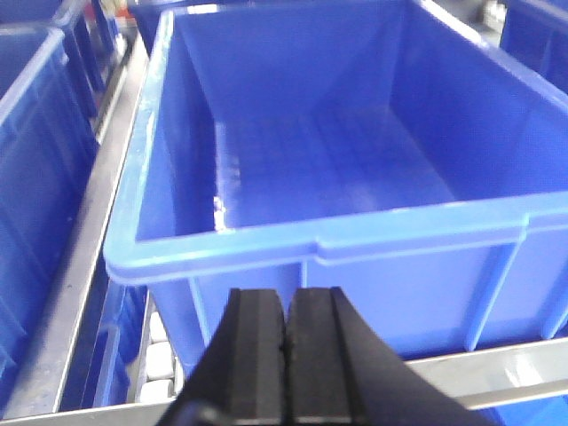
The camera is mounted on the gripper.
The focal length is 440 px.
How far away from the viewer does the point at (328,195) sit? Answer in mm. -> ~545 millimetres
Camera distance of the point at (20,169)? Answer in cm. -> ~40.7 centimetres
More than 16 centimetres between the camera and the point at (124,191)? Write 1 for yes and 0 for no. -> 1
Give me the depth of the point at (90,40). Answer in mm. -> ~738 millimetres
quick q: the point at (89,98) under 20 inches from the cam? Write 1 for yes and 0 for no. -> 0
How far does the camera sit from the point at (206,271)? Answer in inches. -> ~9.4 inches
